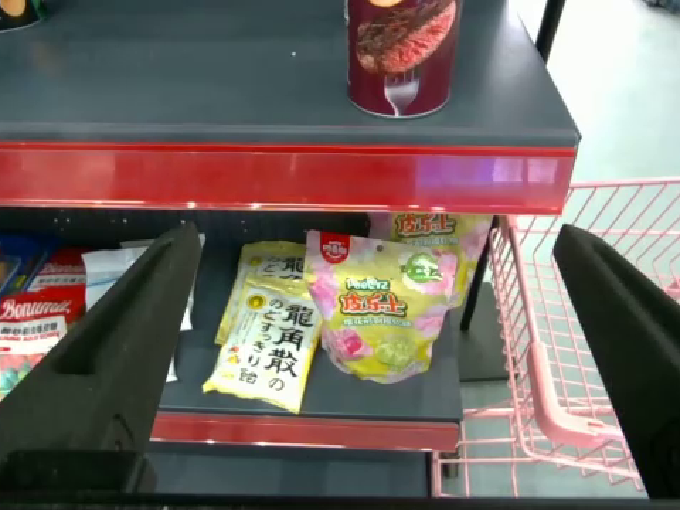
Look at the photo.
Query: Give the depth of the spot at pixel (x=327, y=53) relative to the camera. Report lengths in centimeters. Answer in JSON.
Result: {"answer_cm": 35.1}
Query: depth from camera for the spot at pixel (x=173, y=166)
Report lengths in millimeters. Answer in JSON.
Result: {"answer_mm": 280}
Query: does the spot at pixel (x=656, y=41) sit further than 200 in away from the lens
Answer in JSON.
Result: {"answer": false}
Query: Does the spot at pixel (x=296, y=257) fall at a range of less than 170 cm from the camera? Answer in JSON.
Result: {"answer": true}
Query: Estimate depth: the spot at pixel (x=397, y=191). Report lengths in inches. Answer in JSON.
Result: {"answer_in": 11.0}
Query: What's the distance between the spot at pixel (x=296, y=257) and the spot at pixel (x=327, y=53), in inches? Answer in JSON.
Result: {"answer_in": 16.5}
